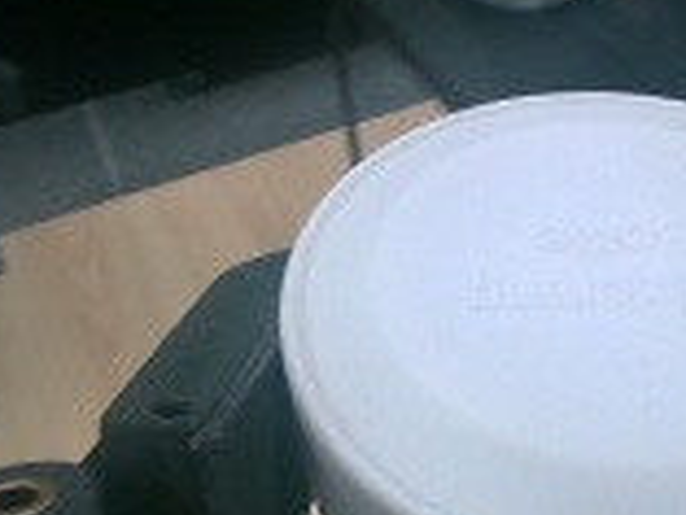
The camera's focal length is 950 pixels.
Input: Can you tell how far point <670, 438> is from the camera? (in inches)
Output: Looks like 2.6 in.
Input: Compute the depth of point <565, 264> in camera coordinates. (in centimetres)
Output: Maybe 7.8 cm.
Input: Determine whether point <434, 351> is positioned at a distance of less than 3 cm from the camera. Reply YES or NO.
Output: NO
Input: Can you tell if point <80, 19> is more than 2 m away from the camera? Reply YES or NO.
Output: NO
